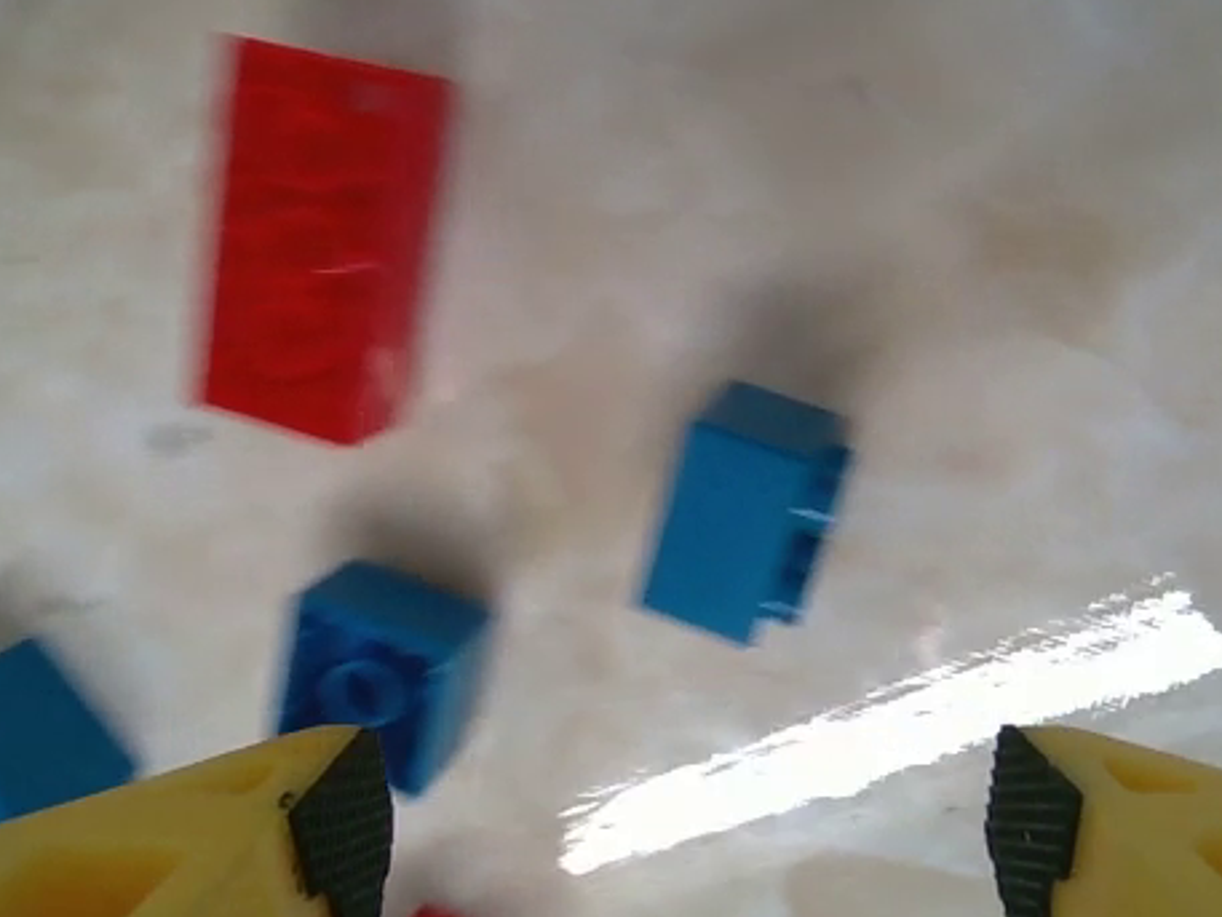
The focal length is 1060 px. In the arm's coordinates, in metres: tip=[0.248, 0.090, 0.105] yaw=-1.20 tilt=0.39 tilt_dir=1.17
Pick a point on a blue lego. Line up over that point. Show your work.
Blue lego: pixel (766, 461)
Where the gripper would land: (813, 539)
Gap right in the picture ≈ -0.007 m
Gap up in the picture ≈ 0.012 m
Picture right, in the arm's axes = (cos(yaw), sin(yaw)) = (cos(-1.20), sin(-1.20)) = (0.362, -0.932)
Picture up, in the arm's axes = (-sin(yaw), cos(yaw)) = (0.932, 0.362)
Move = gap right × picture right + gap up × picture up = -0.007 × (0.362, -0.932) + 0.012 × (0.932, 0.362) = (0.009, 0.011) m
New position = tip + move = (0.248, 0.090) + (0.009, 0.011) = (0.257, 0.101) m
Distance to move = √(0.009² + 0.011²) = 0.014 m
Lined up before moving (within 0.02 m)? 0.014 < 0.02, so yes
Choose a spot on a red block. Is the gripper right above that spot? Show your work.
Red block: pixel (338, 143)
Where the gripper would land: (813, 539)
Gap right in the picture ≈ -0.078 m
Gap up in the picture ≈ 0.058 m
Picture right, in the arm's axes = (cos(yaw), sin(yaw)) = (cos(-1.20), sin(-1.20)) = (0.362, -0.932)
Picture up, in the arm's axes = (-sin(yaw), cos(yaw)) = (0.932, 0.362)
Move = gap right × picture right + gap up × picture up = -0.078 × (0.362, -0.932) + 0.058 × (0.932, 0.362) = (0.026, 0.094) m
New position = tip + move = (0.248, 0.090) + (0.026, 0.094) = (0.274, 0.184) m
Distance to move = √(0.026² + 0.094²) = 0.098 m
Lined up (within 0.02 m)? 0.098 ≥ 0.02, so no
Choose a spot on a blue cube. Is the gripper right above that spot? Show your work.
Blue cube: pixel (383, 661)
Where the gripper would land: (813, 539)
Gap right in the picture ≈ -0.077 m
Gap up in the picture ≈ -0.031 m
Picture right, in the arm's axes = (cos(yaw), sin(yaw)) = (cos(-1.20), sin(-1.20)) = (0.362, -0.932)
Picture up, in the arm's axes = (-sin(yaw), cos(yaw)) = (0.932, 0.362)
Move = gap right × picture right + gap up × picture up = -0.077 × (0.362, -0.932) + (-0.031) × (0.932, 0.362) = (-0.057, 0.061) m
New position = tip + move = (0.248, 0.090) + (-0.057, 0.061) = (0.191, 0.151) m
Distance to move = √((-0.057)² + 0.061²) = 0.083 m
Lined up (within 0.02 m)? 0.083 ≥ 0.02, so no
